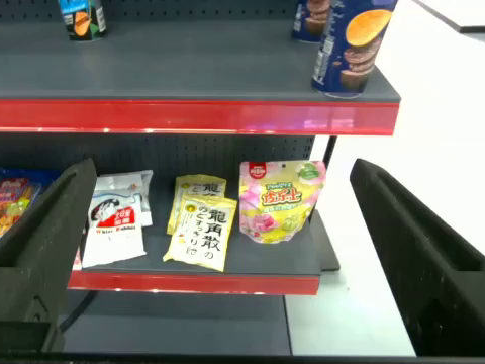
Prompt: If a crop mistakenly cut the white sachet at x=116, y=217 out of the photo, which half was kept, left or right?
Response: right

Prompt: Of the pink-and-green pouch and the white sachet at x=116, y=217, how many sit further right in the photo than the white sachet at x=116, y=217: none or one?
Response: one

